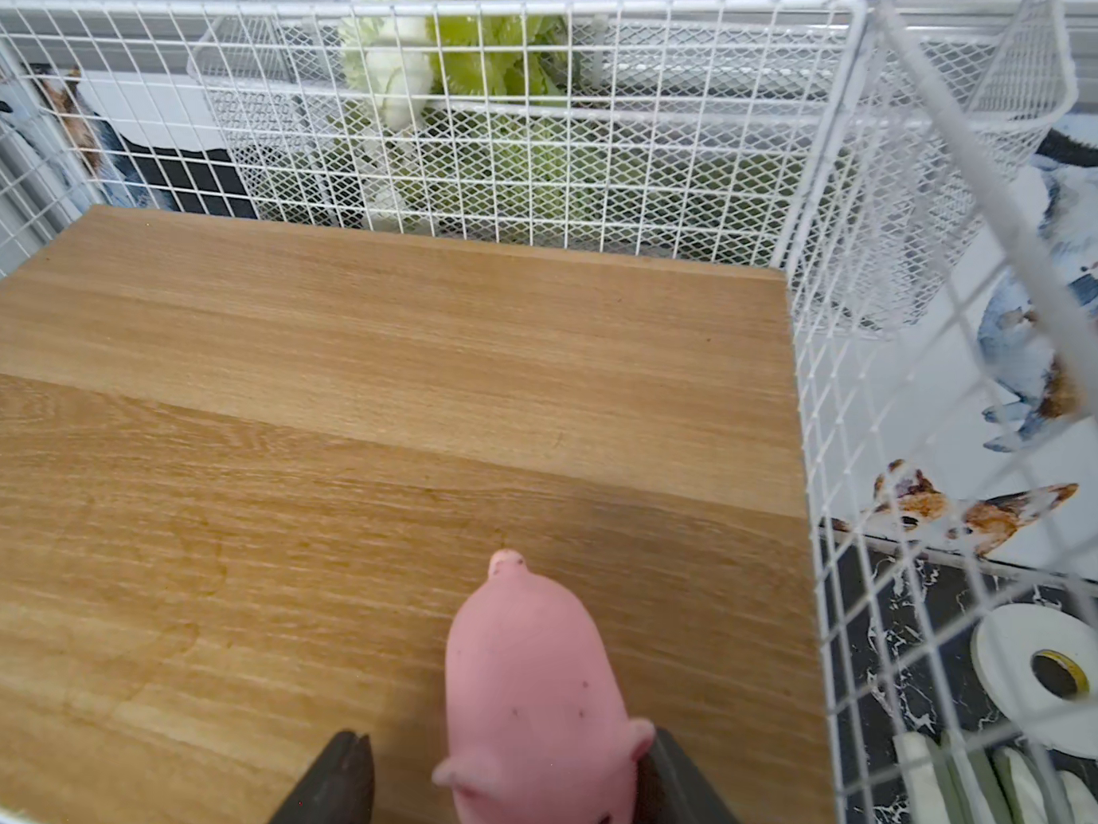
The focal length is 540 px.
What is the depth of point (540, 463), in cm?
14.3
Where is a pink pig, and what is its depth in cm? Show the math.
Position in the image: (545, 740)
Edges: (438, 785), (615, 683)
Apparent size = √((615 - 438)² + (785 - 683)²) = 204 px
Actual size ≈ 3.0 cm
Distance from the camera = focal length × actual size / apparent size = 540 × 3.0 / 204 = 7.9 cm
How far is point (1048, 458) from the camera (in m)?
0.463
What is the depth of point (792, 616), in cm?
11.5
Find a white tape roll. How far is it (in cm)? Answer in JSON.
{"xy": [1033, 648], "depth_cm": 48.4}
